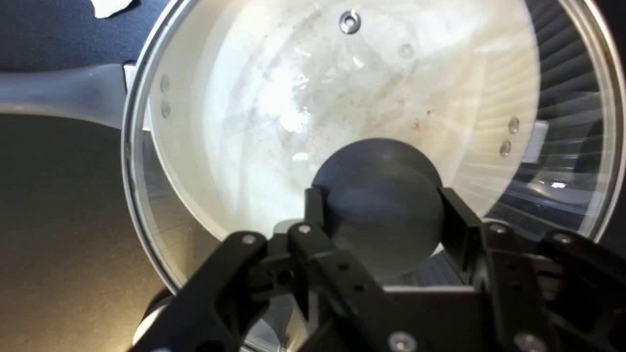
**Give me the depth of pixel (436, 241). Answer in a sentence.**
Along the camera's viewing axis, pixel (436, 241) is 0.155 m out.

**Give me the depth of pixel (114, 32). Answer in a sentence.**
Along the camera's viewing axis, pixel (114, 32) is 0.286 m out.

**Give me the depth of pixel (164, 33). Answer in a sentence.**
Along the camera's viewing axis, pixel (164, 33) is 0.179 m out.

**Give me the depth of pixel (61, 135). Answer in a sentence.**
Along the camera's viewing axis, pixel (61, 135) is 0.318 m out.

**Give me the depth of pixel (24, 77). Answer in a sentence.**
Along the camera's viewing axis, pixel (24, 77) is 0.229 m out.

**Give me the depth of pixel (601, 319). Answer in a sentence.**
Along the camera's viewing axis, pixel (601, 319) is 0.103 m out.

